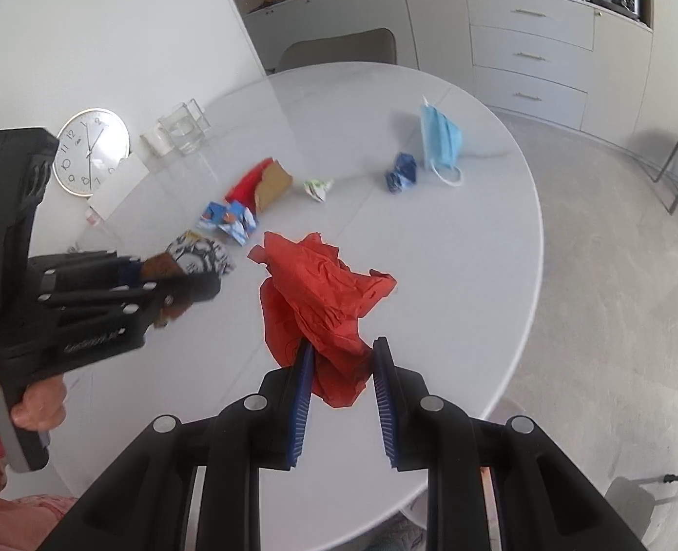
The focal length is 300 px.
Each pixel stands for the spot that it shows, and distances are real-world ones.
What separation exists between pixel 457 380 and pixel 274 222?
0.315 m

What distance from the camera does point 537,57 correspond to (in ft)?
3.735

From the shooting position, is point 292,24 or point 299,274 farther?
point 292,24

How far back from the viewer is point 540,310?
3.065 ft

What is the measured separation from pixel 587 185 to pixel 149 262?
71.81 inches

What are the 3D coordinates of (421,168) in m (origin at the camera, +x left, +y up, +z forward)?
(-0.118, 0.153, 0.403)

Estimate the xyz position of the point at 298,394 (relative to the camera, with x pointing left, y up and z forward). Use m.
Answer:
(0.012, -0.035, 0.084)

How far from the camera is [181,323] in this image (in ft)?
1.200

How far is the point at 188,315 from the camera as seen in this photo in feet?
1.213

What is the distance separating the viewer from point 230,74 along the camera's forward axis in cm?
89.4

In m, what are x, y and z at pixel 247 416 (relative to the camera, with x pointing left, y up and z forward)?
(0.024, -0.038, 0.071)

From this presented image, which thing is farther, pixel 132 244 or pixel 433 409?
pixel 132 244

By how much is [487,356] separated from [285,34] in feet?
9.099

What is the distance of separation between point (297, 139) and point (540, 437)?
585 millimetres

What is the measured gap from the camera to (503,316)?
0.862 ft

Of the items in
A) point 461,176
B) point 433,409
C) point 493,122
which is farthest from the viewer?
point 493,122

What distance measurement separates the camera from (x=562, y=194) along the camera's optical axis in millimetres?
1170

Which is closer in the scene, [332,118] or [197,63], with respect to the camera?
[332,118]

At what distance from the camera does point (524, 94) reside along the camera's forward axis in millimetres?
1412

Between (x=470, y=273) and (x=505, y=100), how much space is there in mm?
1964

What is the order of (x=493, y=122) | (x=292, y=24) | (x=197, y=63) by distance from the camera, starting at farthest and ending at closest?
(x=292, y=24) > (x=197, y=63) > (x=493, y=122)

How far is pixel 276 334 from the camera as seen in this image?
0.133 m

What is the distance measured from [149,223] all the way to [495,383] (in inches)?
25.63
